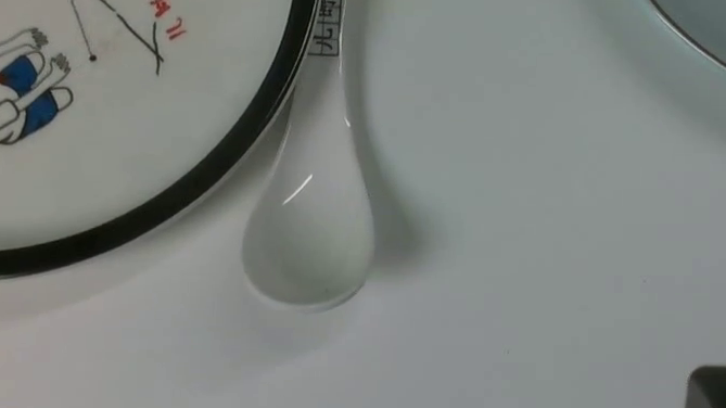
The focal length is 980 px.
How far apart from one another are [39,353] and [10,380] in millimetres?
11

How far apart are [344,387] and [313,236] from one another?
0.045 meters

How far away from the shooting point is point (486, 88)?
305 mm

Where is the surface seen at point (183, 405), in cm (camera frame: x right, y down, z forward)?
(-5.1, 5.8, 28.7)

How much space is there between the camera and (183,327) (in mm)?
292

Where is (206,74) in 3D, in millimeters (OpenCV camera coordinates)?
(-47, -39, 300)

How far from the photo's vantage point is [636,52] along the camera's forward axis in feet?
1.004

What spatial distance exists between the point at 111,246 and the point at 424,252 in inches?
3.54

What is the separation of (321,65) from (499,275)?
3.30 inches

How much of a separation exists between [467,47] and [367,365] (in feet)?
0.341

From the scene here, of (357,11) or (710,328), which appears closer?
(710,328)

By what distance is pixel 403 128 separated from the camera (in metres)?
0.303

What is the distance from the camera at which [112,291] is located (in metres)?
0.295

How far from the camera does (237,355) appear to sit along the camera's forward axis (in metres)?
0.290

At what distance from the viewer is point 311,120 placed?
29.8cm

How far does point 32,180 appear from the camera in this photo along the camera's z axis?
29.6cm

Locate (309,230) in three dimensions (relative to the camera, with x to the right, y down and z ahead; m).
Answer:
(-0.016, 0.008, 0.289)

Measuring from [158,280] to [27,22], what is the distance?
9.0 centimetres

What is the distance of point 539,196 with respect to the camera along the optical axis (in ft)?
0.974
